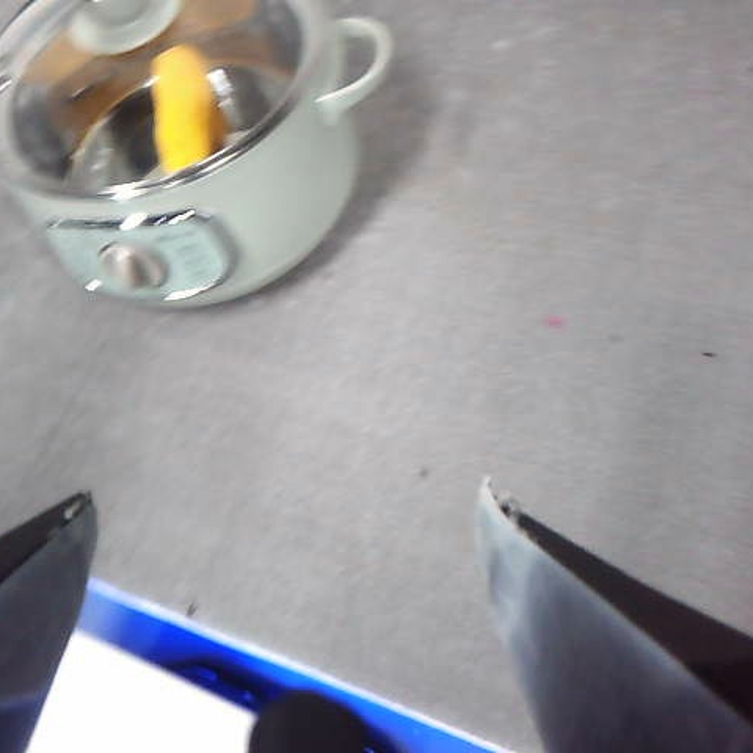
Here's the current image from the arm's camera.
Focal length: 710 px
[request] Set the gripper width for the knob near (130, 265): how wide is it?
[reply] 0.041 m
[request] So how far away from us is the knob near (130, 265) in this picture?
[reply] 0.439 m
[request] Tell me how far into the scene the lid near (102, 98) sits, measured from the camera.
[reply] 0.552 m
